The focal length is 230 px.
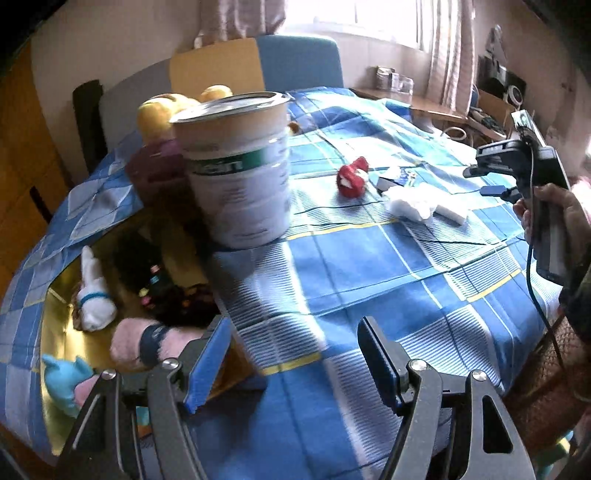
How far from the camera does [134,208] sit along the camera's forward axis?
37.1cm

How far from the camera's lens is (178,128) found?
0.17 m

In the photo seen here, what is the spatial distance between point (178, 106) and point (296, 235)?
9.80 inches

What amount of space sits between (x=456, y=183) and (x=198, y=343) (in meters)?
0.53

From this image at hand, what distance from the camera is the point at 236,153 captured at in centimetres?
18.6

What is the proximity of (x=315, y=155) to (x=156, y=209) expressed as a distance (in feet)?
1.06

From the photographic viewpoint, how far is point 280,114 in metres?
0.19

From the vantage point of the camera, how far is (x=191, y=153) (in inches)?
7.39

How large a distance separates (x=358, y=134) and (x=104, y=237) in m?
0.59

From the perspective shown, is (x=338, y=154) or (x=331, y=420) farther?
(x=338, y=154)

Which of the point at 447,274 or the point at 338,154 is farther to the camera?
the point at 338,154

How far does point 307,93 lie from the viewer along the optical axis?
26.28 inches

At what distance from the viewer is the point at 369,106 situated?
59.8cm

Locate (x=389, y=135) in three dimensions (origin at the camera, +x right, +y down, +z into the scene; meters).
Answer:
(0.248, -0.317, 0.488)

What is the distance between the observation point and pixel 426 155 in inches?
17.99

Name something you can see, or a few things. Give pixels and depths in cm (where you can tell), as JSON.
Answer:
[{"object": "white tin can", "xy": [236, 170], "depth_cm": 19.9}, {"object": "blue plush", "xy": [65, 377]}, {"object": "blue checked bedspread", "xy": [369, 266], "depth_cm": 25.2}, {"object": "pink plush", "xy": [129, 345], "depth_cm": 15.4}, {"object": "gold box", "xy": [63, 310]}, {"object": "white plush", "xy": [94, 295]}]

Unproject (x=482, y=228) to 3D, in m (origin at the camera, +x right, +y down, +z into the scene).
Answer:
(0.326, -0.051, 0.287)

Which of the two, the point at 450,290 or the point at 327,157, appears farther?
the point at 327,157
